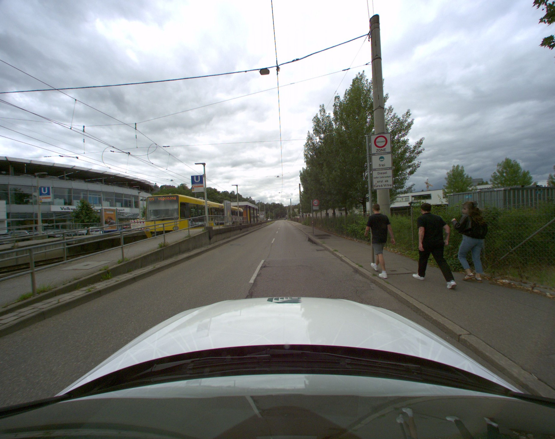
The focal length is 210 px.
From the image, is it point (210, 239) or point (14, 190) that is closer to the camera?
point (210, 239)

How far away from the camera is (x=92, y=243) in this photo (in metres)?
14.6

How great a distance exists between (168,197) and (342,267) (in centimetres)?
1290

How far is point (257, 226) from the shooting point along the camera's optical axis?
34.4 m

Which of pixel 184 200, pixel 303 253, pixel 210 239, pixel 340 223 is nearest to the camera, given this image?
pixel 303 253

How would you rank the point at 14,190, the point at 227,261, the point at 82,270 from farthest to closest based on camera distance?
the point at 14,190, the point at 227,261, the point at 82,270

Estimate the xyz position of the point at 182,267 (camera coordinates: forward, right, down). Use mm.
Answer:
(7167, -3418, 1664)

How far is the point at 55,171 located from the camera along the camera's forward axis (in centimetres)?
4077

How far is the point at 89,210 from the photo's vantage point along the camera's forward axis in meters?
29.9

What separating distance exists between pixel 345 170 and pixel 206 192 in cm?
994

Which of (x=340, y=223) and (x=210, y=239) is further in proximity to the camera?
(x=340, y=223)

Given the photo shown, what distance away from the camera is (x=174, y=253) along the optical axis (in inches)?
336

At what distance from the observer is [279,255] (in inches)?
367

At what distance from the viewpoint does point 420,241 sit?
4182mm

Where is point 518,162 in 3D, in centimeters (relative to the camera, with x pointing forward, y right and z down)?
(3550, 4046, -938)

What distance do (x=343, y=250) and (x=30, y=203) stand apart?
53.2m

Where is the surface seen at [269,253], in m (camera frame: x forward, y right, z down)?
(9.79, -0.57, 1.64)

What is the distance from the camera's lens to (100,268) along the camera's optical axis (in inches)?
217

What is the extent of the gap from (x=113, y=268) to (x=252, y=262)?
13.5 feet

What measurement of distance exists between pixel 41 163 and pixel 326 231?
47.8 metres

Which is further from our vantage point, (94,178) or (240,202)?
(94,178)

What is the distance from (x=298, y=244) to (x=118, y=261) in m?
8.96

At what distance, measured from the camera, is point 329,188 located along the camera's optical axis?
15474 millimetres
